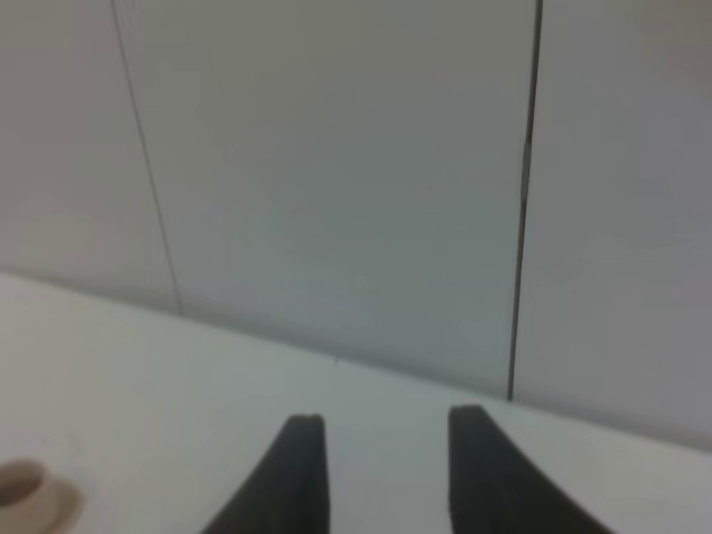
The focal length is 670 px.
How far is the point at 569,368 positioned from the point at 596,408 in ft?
0.141

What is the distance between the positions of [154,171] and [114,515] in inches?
12.90

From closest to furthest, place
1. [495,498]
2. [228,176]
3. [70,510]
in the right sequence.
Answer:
[495,498] < [70,510] < [228,176]

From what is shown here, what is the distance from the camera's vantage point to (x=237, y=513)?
84 mm

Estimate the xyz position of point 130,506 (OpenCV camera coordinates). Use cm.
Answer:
(-16.9, 17.9, 51.4)

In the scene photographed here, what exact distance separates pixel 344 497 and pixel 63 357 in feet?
1.119

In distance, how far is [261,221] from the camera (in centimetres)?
63.8

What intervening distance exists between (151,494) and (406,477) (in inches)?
7.76

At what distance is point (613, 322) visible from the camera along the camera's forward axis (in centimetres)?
50.9

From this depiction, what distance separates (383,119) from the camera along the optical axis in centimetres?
51.8

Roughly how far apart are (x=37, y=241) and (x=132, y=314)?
0.641ft

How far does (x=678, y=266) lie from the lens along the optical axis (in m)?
0.461

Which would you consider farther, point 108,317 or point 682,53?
point 108,317

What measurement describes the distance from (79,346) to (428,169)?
0.411 meters

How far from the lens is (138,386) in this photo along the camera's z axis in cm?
63.3

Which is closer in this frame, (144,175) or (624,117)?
(624,117)

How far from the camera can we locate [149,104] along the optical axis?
0.628 m

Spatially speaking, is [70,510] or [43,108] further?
[43,108]

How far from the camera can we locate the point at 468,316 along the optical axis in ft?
1.894

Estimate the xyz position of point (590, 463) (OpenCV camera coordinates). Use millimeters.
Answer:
(184, 150, 527)

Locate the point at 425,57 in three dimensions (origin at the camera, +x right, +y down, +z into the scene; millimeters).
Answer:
(50, -151, 475)

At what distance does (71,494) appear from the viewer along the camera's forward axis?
526mm

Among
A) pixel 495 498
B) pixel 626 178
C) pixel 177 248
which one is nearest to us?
pixel 495 498
